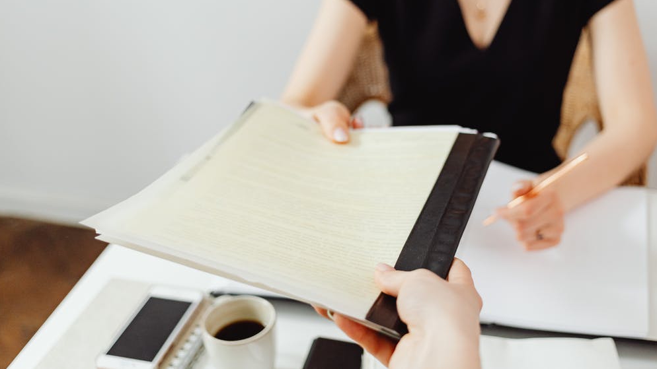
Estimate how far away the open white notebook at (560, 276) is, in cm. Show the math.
Opposite edges: (457, 251), (648, 251)
Real span ≈ 24.7 cm
Span in pixels = 648 − 457 = 191 px
Focal length ≈ 590 px
Depth = focal length × real span ÷ span in pixels = 590 × 24.7 ÷ 191 = 76.3 cm
